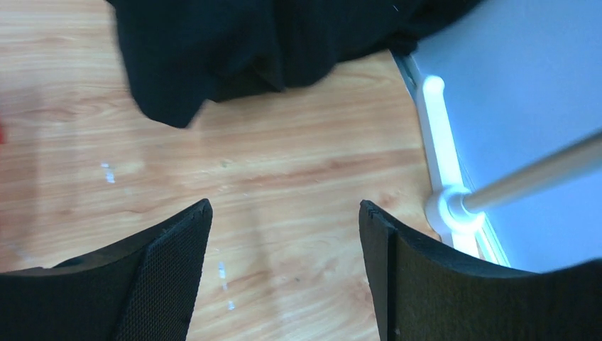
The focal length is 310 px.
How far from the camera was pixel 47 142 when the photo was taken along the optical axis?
28.1 centimetres

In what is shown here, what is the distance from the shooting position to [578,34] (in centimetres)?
29.9

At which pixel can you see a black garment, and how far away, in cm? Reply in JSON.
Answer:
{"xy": [234, 42], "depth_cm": 17.8}

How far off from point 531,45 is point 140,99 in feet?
1.30

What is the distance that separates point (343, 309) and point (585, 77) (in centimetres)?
33.1

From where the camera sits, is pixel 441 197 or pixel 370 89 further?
pixel 370 89

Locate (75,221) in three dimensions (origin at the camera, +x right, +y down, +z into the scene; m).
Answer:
(-0.194, 0.046, 0.263)

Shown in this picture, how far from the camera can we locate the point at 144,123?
312 mm

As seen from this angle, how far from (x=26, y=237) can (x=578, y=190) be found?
53.2 cm

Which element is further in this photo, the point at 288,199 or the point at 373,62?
the point at 373,62

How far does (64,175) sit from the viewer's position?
27.4 cm

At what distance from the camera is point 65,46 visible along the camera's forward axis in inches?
12.65

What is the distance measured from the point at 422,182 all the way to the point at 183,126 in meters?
0.29

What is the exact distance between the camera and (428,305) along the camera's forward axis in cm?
7.1

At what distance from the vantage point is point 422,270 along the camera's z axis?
0.07 metres

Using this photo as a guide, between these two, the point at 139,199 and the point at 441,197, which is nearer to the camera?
the point at 139,199

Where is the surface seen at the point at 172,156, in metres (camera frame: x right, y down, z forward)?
(-0.127, -0.012, 0.306)

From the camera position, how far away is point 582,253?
333 millimetres
